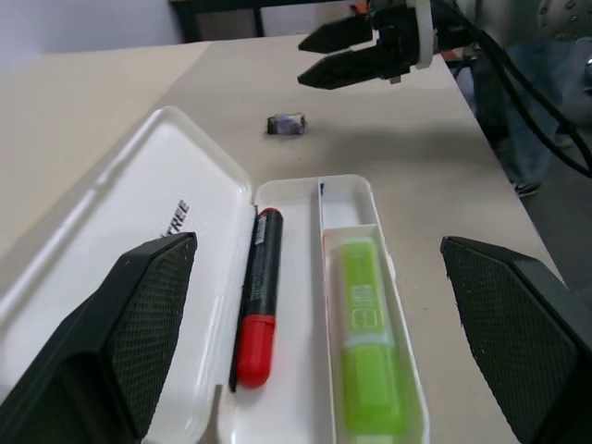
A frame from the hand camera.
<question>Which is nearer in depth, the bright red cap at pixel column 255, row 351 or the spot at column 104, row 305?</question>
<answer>spot at column 104, row 305</answer>
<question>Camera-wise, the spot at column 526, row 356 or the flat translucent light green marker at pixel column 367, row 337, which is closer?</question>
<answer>spot at column 526, row 356</answer>
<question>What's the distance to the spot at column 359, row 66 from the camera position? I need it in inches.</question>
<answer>11.5</answer>
